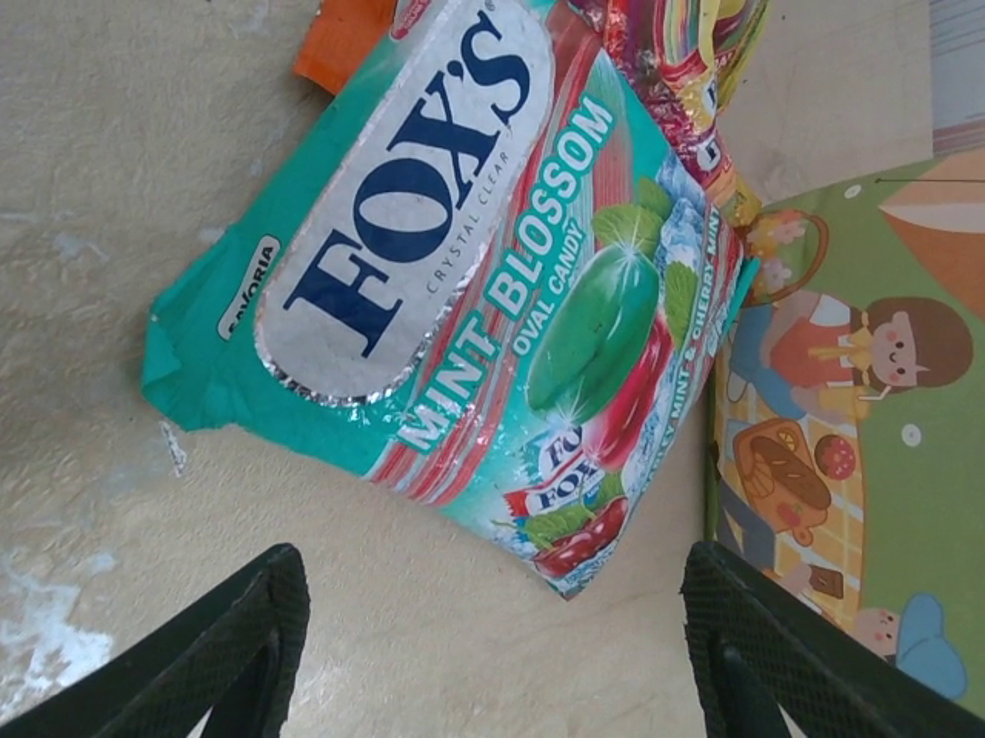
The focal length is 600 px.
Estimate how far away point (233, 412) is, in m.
0.12
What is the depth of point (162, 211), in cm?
12.5
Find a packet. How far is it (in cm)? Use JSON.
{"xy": [467, 303], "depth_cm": 12.9}
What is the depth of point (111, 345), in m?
0.12
